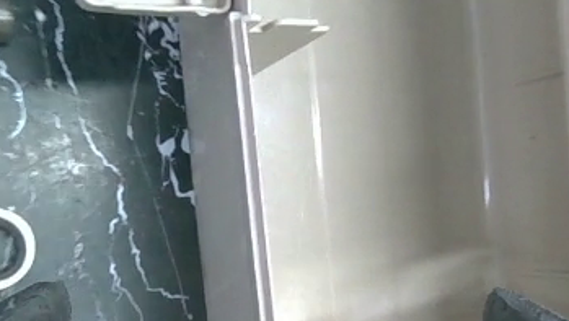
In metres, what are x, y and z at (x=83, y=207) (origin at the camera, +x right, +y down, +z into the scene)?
(-0.093, 0.022, 0.326)

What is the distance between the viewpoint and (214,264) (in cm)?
31.4

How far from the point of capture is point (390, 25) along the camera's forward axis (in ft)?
1.341

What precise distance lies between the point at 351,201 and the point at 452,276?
83 mm

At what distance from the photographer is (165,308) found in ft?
1.109

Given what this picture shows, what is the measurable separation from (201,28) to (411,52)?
0.162 meters

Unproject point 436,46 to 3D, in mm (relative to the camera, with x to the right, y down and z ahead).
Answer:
(89, -66, 422)

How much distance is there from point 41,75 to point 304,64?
0.134 m

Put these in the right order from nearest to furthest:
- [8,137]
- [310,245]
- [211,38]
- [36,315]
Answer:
[36,315] → [211,38] → [8,137] → [310,245]

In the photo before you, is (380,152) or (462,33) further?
(462,33)

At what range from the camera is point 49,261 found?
1.039 feet

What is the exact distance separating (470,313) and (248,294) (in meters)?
0.210

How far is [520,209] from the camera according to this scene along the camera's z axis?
1.320 feet

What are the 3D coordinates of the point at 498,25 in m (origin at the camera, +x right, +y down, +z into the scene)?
(0.123, -0.077, 0.411)

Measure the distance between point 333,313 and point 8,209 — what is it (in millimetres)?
171

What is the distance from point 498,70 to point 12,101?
267 mm

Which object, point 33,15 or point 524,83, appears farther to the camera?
point 524,83

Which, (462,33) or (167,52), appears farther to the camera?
(462,33)

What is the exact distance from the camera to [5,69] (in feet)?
1.044

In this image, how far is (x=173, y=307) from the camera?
1.114ft

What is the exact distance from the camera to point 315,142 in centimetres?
37.9

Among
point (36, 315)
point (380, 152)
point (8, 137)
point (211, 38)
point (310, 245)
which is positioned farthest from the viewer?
point (380, 152)

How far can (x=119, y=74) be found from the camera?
13.40 inches
